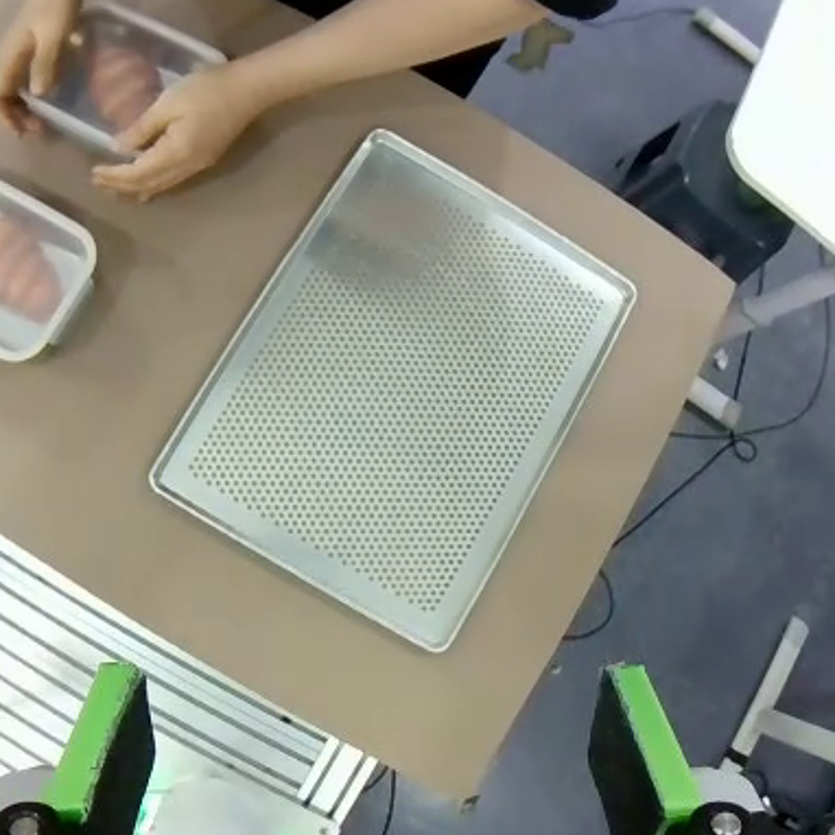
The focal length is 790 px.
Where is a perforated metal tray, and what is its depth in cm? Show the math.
Location: (401, 381)
Endpoints: (291, 572), (512, 205)
Apparent size = √((512 − 291)² + (572 − 205)²) = 428 px
Real size ≈ 40.9 cm
Distance from the camera = focal length × real size / apparent size = 790 × 40.9 / 428 = 75.5 cm
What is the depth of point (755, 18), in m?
1.817
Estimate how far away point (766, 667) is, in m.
1.687
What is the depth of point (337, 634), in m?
0.698
